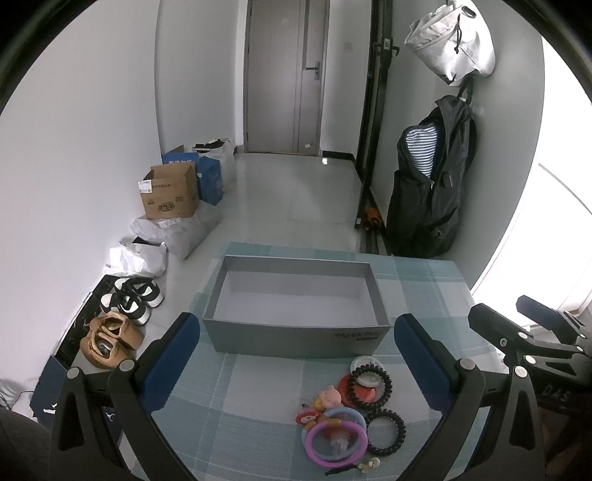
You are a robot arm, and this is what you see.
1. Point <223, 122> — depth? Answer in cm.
178.8 cm
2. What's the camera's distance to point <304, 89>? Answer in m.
1.858 m
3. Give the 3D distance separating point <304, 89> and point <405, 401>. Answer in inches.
96.3 in
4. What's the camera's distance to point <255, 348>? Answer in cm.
21.4 cm
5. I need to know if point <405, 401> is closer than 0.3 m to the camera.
yes
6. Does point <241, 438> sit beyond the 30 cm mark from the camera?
no
